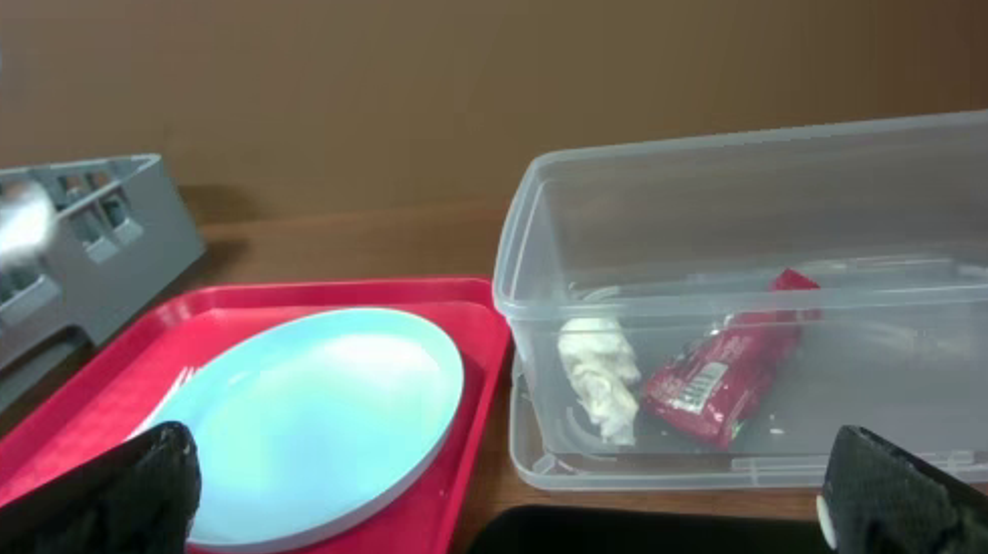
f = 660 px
Question: how far is the red snack wrapper in front of gripper along the direction its pointing
Answer in centimeters. Format: JSON
Answer: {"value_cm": 15.6}

Question: Is the red snack wrapper left or right of the robot hand? Format: JSON
Answer: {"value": "right"}

